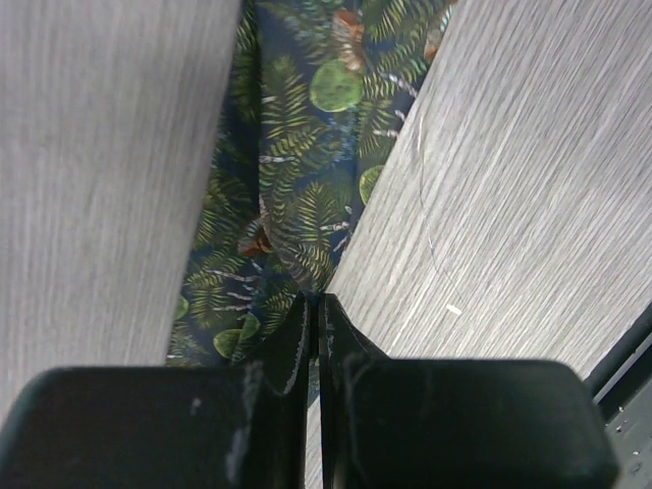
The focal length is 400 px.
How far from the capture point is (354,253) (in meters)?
0.166

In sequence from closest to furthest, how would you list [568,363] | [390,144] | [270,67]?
[270,67] → [390,144] → [568,363]

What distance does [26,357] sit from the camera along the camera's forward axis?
0.174 m

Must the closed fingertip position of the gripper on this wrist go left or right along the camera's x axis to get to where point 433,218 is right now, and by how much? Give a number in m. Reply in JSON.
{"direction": "right", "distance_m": 0.047}

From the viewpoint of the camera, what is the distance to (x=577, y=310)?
0.193 m

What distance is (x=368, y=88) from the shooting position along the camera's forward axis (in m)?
0.131

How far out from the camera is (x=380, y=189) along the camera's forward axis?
0.508 feet

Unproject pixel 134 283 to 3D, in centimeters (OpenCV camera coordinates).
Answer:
(-7.9, 1.5, 16.3)

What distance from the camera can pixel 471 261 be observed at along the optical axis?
0.174 metres

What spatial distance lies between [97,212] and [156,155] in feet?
0.108

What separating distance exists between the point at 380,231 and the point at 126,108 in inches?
4.02

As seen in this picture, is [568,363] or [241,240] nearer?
[241,240]

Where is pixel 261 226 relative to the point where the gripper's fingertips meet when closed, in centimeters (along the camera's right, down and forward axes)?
(-2.2, -2.6, 0.3)

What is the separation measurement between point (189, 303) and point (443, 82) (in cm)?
13.1

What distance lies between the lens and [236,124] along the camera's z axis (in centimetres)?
13.7

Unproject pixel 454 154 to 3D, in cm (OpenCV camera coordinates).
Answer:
(4.8, -3.5, 15.1)

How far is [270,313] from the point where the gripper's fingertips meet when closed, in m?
0.030

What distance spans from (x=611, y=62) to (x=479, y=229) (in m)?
0.075

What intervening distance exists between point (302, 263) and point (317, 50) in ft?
0.221

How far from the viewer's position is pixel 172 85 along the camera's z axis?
5.16 inches

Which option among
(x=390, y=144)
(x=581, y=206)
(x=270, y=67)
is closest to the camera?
(x=270, y=67)

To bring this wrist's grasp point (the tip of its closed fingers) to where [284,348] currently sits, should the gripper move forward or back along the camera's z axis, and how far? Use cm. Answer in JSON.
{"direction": "back", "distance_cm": 6.0}

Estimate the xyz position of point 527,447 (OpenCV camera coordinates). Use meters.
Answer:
(0.015, 0.015, 0.030)

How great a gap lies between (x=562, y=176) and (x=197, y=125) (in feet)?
0.467

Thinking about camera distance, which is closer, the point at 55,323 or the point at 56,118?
the point at 56,118

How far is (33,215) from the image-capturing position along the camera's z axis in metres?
0.147

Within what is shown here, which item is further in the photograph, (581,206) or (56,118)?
(581,206)
